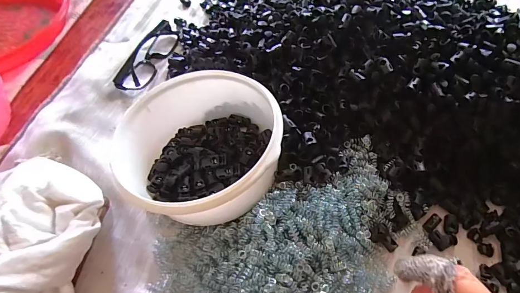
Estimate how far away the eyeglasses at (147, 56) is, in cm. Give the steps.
Endpoints: (169, 21), (118, 89)
Physical span ≈ 12.4 cm
Apparent span = sqrt((169 - 118)^2 + (89 - 21)^2) = 85 px
Focal length ≈ 310 px
Distance from the camera = focal length * physical span / apparent span = 310 * 12.4 / 85 = 45.2 cm
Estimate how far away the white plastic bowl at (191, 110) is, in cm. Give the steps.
Endpoints: (111, 148), (280, 148)
Physical span ≈ 18.1 cm
Apparent span = 280 - 111 = 169 px
Distance from the camera = focal length * physical span / apparent span = 310 * 18.1 / 169 = 33.2 cm
